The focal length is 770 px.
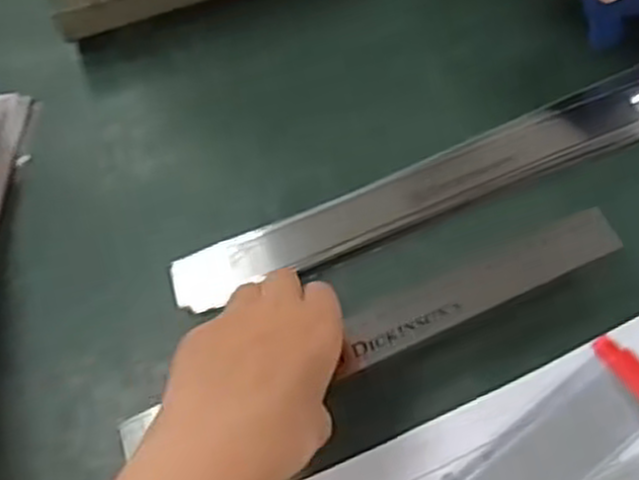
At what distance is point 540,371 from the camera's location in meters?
0.441

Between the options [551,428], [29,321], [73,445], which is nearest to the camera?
[551,428]

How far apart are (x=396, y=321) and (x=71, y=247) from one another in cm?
24.6

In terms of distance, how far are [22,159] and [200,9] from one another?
198 millimetres

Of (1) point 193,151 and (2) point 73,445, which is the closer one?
(2) point 73,445

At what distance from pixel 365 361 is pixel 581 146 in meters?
0.223

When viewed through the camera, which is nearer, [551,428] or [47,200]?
[551,428]

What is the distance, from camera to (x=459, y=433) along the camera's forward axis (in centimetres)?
43.6

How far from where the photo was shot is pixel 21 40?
0.727 metres

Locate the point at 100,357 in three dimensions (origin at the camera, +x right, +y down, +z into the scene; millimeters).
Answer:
(-125, 66, 511)

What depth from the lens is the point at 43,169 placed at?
24.65 inches

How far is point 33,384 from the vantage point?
50.8 centimetres

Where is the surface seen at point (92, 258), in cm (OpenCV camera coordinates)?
(-14.6, 0.9, 56.7)

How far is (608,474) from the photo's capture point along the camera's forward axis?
39.2 centimetres

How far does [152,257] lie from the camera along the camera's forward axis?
0.560 metres

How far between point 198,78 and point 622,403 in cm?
42.7

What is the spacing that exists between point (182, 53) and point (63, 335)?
270 mm

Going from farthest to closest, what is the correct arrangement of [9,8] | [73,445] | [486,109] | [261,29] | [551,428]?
[9,8] → [261,29] → [486,109] → [73,445] → [551,428]

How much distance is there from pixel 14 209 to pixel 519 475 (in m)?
0.402

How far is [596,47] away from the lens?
0.581 metres

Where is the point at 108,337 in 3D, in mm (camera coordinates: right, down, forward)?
(-123, 56, 519)

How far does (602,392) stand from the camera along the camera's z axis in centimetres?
42.1

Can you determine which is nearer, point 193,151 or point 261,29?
point 193,151
